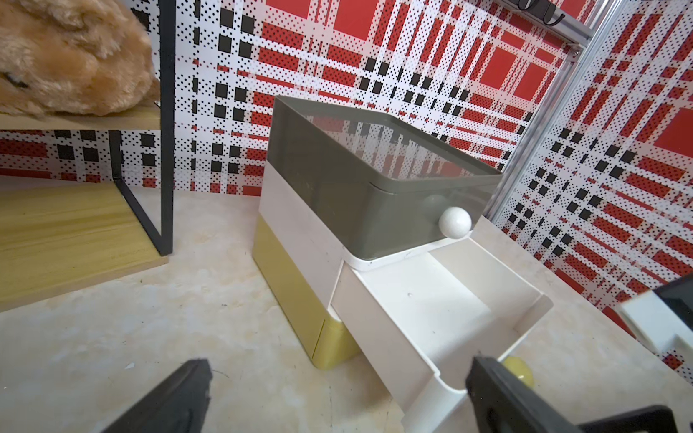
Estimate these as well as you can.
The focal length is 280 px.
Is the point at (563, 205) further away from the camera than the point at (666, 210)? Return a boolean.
True
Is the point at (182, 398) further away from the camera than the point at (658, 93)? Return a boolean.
False
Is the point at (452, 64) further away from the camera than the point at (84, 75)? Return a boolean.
True
